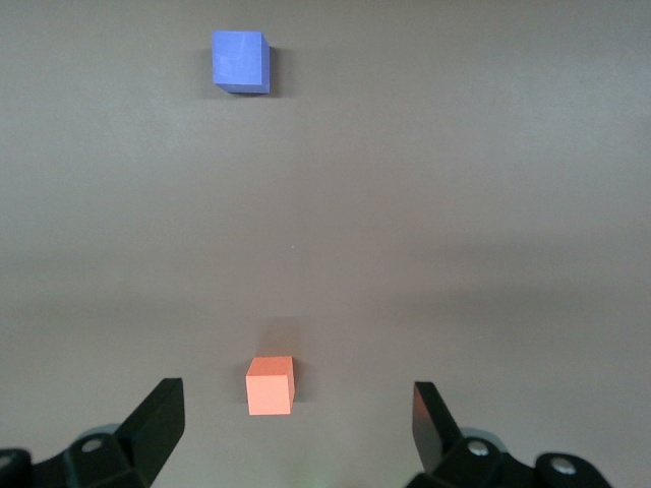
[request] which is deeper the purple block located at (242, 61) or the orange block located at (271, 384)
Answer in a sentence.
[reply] The orange block, it's more distant.
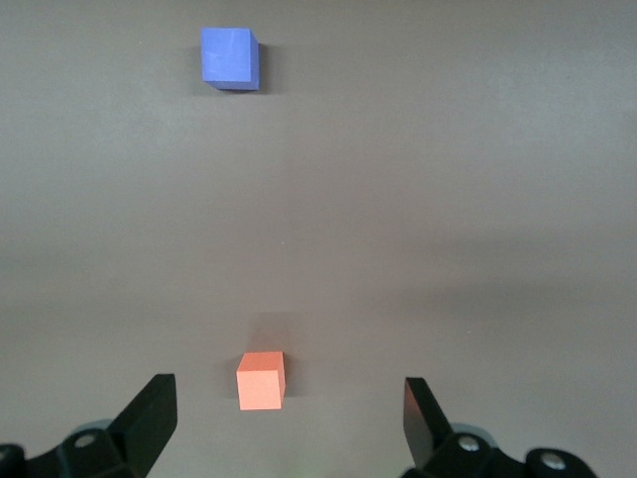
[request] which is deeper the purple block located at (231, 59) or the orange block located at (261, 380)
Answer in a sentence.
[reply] The orange block, it's more distant.
